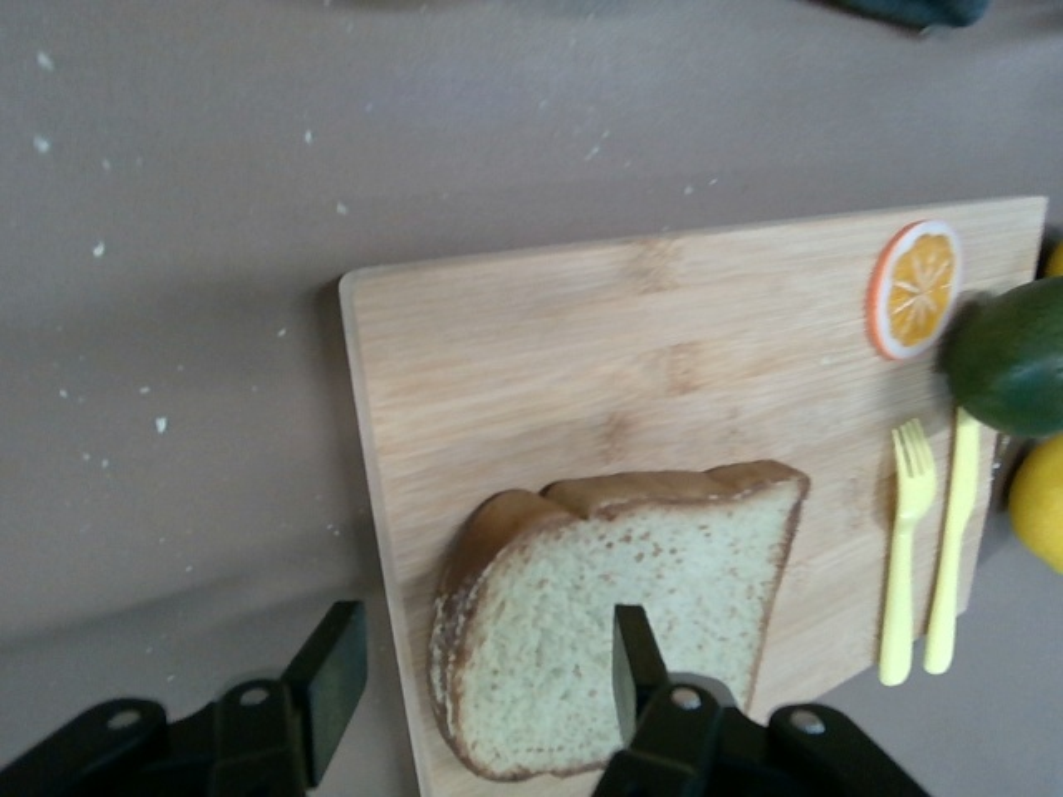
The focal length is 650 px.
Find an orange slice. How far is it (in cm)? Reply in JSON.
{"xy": [914, 291], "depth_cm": 26.4}
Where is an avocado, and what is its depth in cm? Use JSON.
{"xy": [1002, 349], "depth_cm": 25.8}
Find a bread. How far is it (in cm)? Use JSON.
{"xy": [685, 543], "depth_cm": 22.2}
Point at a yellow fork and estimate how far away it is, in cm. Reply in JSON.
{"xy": [917, 480], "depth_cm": 29.2}
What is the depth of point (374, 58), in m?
0.168
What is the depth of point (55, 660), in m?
0.171
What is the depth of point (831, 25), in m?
0.234
